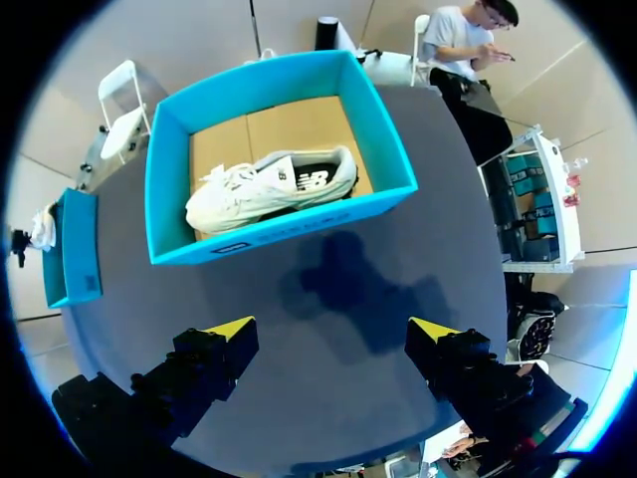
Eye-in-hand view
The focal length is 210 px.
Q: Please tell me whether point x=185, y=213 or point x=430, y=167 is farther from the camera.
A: It would be point x=430, y=167.
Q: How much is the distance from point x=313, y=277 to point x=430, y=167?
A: Around 34.3 centimeters, point to point.
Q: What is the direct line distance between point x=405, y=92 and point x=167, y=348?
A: About 85.7 centimeters apart.
